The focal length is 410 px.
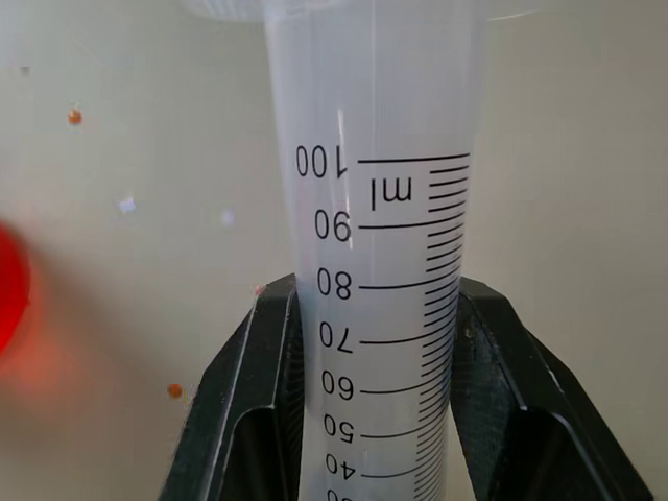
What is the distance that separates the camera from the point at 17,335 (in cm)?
14.7

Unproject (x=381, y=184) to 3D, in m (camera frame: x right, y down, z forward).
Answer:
(0.008, -0.010, 0.062)

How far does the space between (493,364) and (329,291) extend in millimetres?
28

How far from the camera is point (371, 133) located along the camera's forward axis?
60 mm

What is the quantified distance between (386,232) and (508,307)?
26mm

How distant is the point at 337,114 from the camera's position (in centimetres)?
6.2

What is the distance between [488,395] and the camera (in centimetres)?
6.4

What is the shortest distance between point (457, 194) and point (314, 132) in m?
0.03

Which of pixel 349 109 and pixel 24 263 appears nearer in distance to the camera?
pixel 349 109

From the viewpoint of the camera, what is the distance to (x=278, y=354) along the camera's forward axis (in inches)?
2.47

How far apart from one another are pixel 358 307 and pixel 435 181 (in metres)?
0.02

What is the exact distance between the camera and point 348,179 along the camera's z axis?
6.3 cm

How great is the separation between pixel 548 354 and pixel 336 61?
5.4cm

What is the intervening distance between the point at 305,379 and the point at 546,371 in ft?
0.14

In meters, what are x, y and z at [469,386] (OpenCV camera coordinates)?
(0.025, 0.024, 0.071)

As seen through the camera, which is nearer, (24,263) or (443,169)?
(443,169)

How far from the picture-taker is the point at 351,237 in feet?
0.21

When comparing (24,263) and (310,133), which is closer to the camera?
(310,133)

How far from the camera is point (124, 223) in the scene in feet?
0.48

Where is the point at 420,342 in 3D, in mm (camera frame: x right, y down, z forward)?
(16, 16, 70)

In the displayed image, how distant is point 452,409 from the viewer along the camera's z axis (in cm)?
8.0
